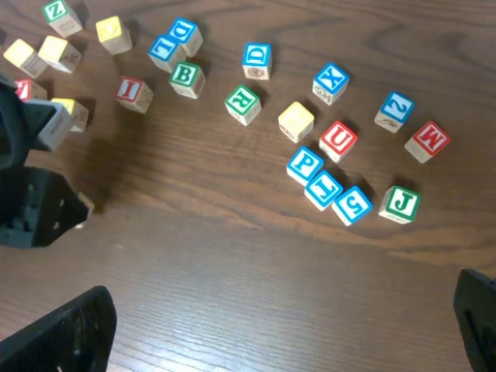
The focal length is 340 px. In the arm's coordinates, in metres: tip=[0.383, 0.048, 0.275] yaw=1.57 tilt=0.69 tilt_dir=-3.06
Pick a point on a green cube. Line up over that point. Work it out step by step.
Green cube: at (398, 210)
Going straight down, the gripper lands at: (292, 283)
Gap right in the image ≈ 0.111 m
Gap up in the image ≈ 0.075 m
Image right, in the arm's axes = (cos(yaw), sin(yaw)) = (cos(1.57), sin(1.57)) = (0.001, 1.000)
Image up, in the arm's axes = (-sin(yaw), cos(yaw)) = (-1.000, 0.001)
Move = gap right × image right + gap up × image up = 0.111 × (0.001, 1.000) + 0.075 × (-1.000, 0.001) = (-0.075, 0.111) m
New position = tip + move = (0.383, 0.048) + (-0.075, 0.111) = (0.308, 0.159) m
Length of the move = √((-0.075)² + 0.111²) = 0.134 m
Lined up before the move (within 0.02 m)? 0.134 ≥ 0.02, so no
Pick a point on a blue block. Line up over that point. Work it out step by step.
Blue block: at (332, 78)
Going straight down, the gripper lands at: (292, 283)
Gap right in the image ≈ 0.047 m
Gap up in the image ≈ 0.226 m
Image right, in the arm's axes = (cos(yaw), sin(yaw)) = (cos(1.57), sin(1.57)) = (0.001, 1.000)
Image up, in the arm's axes = (-sin(yaw), cos(yaw)) = (-1.000, 0.001)
Move = gap right × image right + gap up × image up = 0.047 × (0.001, 1.000) + 0.226 × (-1.000, 0.001) = (-0.226, 0.047) m
New position = tip + move = (0.383, 0.048) + (-0.226, 0.047) = (0.157, 0.095) m
Length of the move = √((-0.226)² + 0.047²) = 0.231 m
Lined up before the move (within 0.02 m)? 0.231 ≥ 0.02, so no
